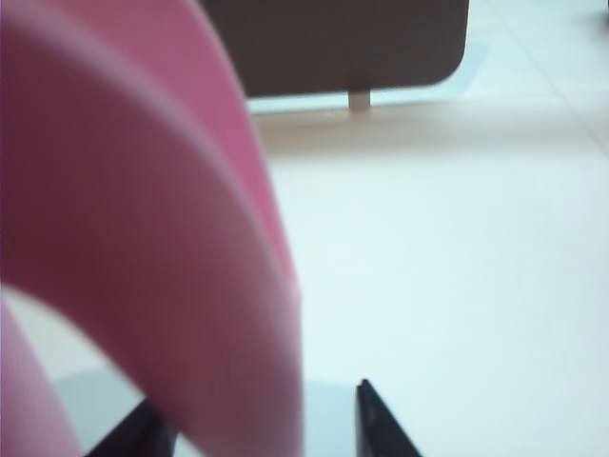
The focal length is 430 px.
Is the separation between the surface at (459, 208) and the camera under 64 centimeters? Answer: Yes
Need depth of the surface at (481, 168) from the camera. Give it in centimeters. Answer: Somewhere near 36.2 centimeters.
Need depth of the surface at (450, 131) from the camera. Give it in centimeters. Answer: I'd estimate 41.6 centimeters.
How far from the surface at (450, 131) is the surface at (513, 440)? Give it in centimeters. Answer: roughly 29.3 centimeters
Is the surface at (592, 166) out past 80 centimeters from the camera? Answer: No
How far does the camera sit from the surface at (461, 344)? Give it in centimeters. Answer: That's 23.5 centimeters.
